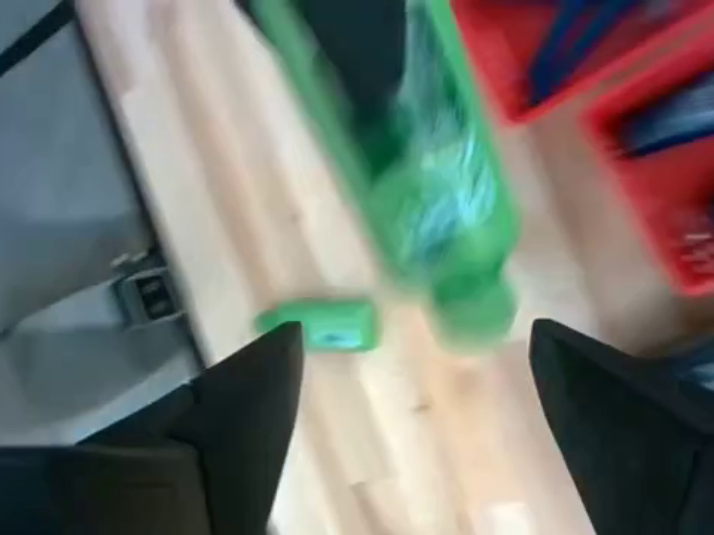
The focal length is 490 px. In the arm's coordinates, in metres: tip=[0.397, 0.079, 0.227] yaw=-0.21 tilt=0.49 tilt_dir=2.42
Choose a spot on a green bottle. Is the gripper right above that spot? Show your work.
Green bottle: at (415, 156)
Spot straight below the gripper: (548, 253)
Error right in the picture ≈ -0.004 m
Error up in the picture ≈ 0.042 m
Picture right, in the arm's axes = (cos(yaw), sin(yaw)) = (cos(-0.21), sin(-0.21)) = (0.978, -0.208)
Picture up, in the arm's axes = (-sin(yaw), cos(yaw)) = (0.208, 0.978)
Move = error right × picture right + error up × picture up = -0.004 × (0.978, -0.208) + 0.042 × (0.208, 0.978) = (0.005, 0.042) m
Goal = tip + move = (0.397, 0.079) + (0.005, 0.042) = (0.402, 0.121) m
Length of the move = √(0.005² + 0.042²) = 0.042 m
Lined up (within 0.02 m)? 0.042 ≥ 0.02, so no
